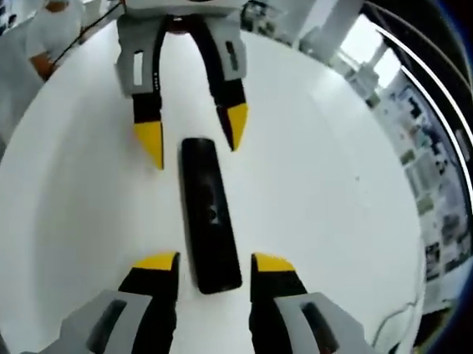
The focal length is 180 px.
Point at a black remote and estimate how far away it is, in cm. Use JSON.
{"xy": [216, 262], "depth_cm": 13.2}
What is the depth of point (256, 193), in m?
0.19
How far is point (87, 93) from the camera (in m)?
0.21
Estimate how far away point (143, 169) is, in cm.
17.4
